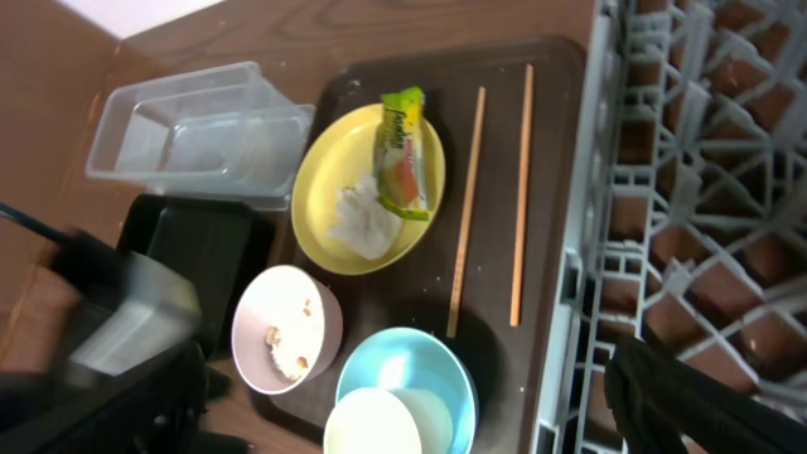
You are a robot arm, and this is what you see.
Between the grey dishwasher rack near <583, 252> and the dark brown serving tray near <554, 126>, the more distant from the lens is the dark brown serving tray.
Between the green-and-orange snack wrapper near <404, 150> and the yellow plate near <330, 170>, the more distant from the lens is the yellow plate.
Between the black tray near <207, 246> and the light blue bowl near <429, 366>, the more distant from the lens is the black tray.
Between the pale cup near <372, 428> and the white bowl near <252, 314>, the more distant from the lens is the white bowl.
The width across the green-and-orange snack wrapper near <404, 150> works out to 5 centimetres.
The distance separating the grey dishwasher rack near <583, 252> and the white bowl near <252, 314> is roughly 33 centimetres.
